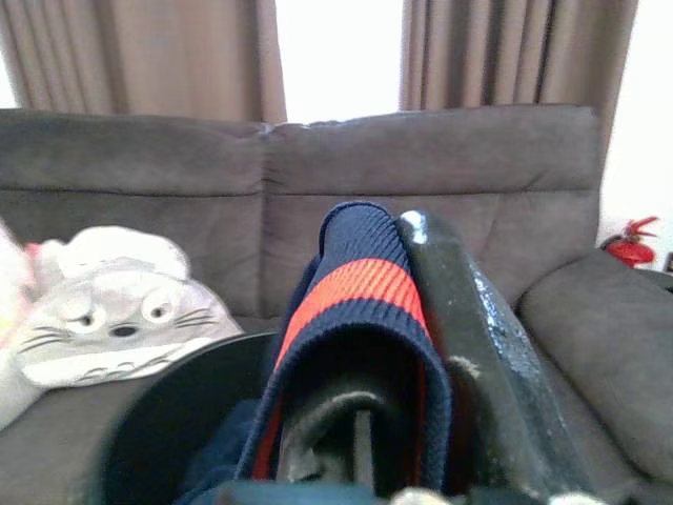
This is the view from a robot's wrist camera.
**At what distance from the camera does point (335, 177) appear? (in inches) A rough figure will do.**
approximately 41 in

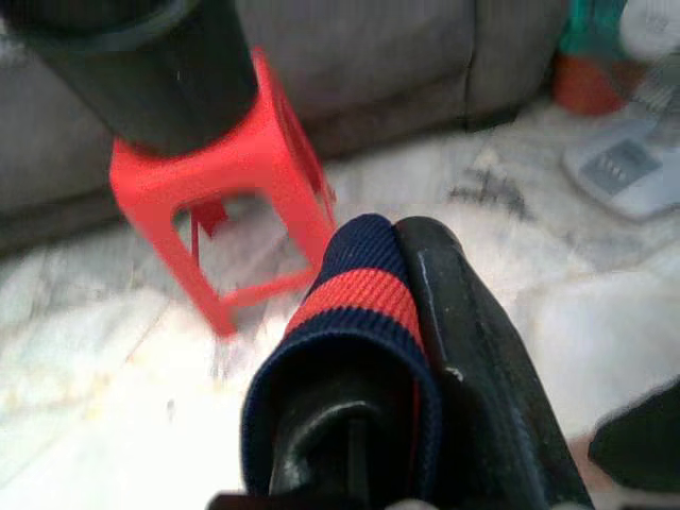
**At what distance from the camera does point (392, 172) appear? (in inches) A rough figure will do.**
approximately 44 in

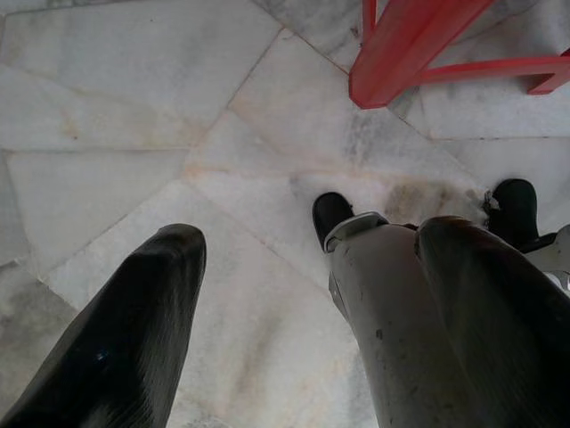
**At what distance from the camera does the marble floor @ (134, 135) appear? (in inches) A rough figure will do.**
approximately 25 in

